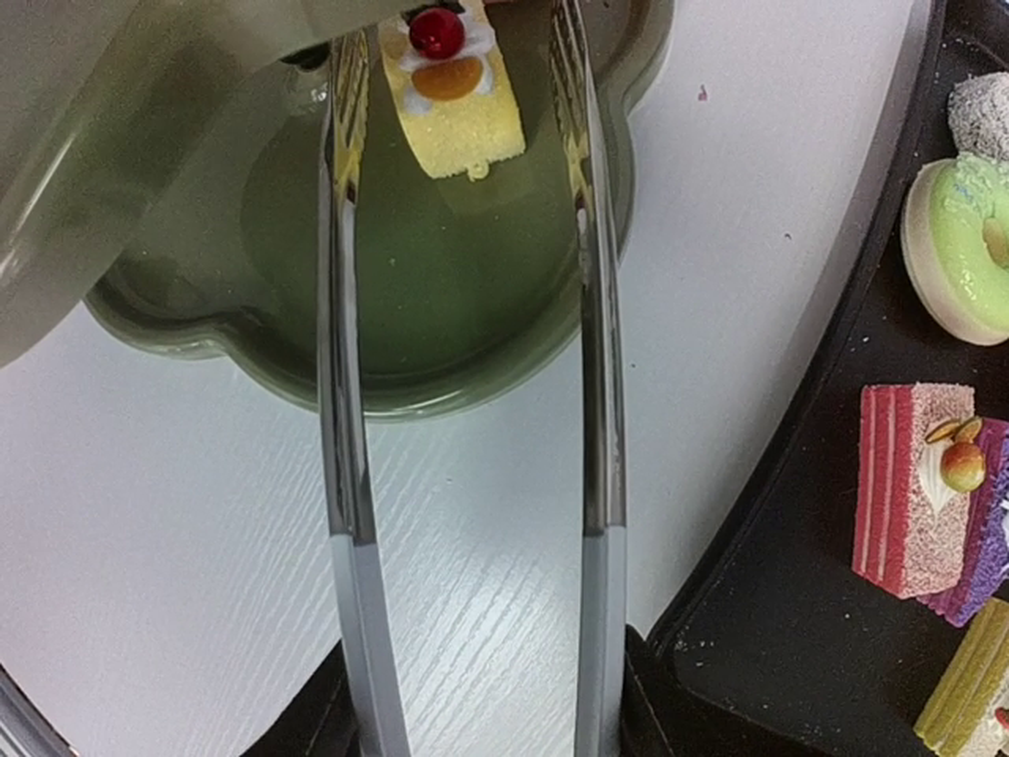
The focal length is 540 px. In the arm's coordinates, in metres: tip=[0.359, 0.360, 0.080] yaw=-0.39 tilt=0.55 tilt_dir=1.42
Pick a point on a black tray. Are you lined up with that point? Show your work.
Black tray: at (789, 631)
Where the gripper would land: (525, 553)
Error right in the picture ≈ 0.094 m
Error up in the picture ≈ -0.034 m
Picture right, in the arm's axes = (cos(yaw), sin(yaw)) = (cos(-0.39), sin(-0.39)) = (0.925, -0.380)
Picture up, in the arm's axes = (-sin(yaw), cos(yaw)) = (0.380, 0.925)
Move = error right × picture right + error up × picture up = 0.094 × (0.925, -0.380) + (-0.034) × (0.380, 0.925) = (0.074, -0.067) m
New position = tip + move = (0.359, 0.360) + (0.074, -0.067) = (0.433, 0.293) m
Distance to move = √(0.074² + (-0.067)²) = 0.100 m
Lined up (within 0.02 m)? 0.100 ≥ 0.02, so no
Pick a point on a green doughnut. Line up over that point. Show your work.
Green doughnut: at (954, 245)
Where the gripper would land: (525, 553)
Error right in the picture ≈ 0.146 m
Error up in the picture ≈ 0.096 m
Picture right, in the arm's axes = (cos(yaw), sin(yaw)) = (cos(-0.39), sin(-0.39)) = (0.925, -0.380)
Picture up, in the arm's axes = (-sin(yaw), cos(yaw)) = (0.380, 0.925)
Move = error right × picture right + error up × picture up = 0.146 × (0.925, -0.380) + 0.096 × (0.380, 0.925) = (0.172, 0.033) m
New position = tip + move = (0.359, 0.360) + (0.172, 0.033) = (0.531, 0.393) m
Distance to move = √(0.172² + 0.033²) = 0.175 m
Already lined up (within 0.02 m)? 0.175 ≥ 0.02, so no
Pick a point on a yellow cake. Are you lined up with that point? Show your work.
Yellow cake: at (453, 95)
Where the gripper would land: (525, 553)
Error right in the picture ≈ -0.014 m
Error up in the picture ≈ 0.136 m
Picture right, in the arm's axes = (cos(yaw), sin(yaw)) = (cos(-0.39), sin(-0.39)) = (0.925, -0.380)
Picture up, in the arm's axes = (-sin(yaw), cos(yaw)) = (0.380, 0.925)
Move = error right × picture right + error up × picture up = -0.014 × (0.925, -0.380) + 0.136 × (0.380, 0.925) = (0.039, 0.131) m
New position = tip + move = (0.359, 0.360) + (0.039, 0.131) = (0.398, 0.491) m
Distance to move = √(0.039² + 0.131²) = 0.137 m
Lined up (within 0.02 m)? 0.137 ≥ 0.02, so no
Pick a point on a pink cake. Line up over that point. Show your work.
Pink cake: at (907, 505)
Where the gripper would land: (525, 553)
Error right in the picture ≈ 0.117 m
Error up in the picture ≈ 0.015 m
Picture right, in the arm's axes = (cos(yaw), sin(yaw)) = (cos(-0.39), sin(-0.39)) = (0.925, -0.380)
Picture up, in the arm's axes = (-sin(yaw), cos(yaw)) = (0.380, 0.925)
Move = error right × picture right + error up × picture up = 0.117 × (0.925, -0.380) + 0.015 × (0.380, 0.925) = (0.114, -0.031) m
New position = tip + move = (0.359, 0.360) + (0.114, -0.031) = (0.473, 0.329) m
Distance to move = √(0.114² + (-0.031)²) = 0.118 m
Already lined up (within 0.02 m)? 0.118 ≥ 0.02, so no
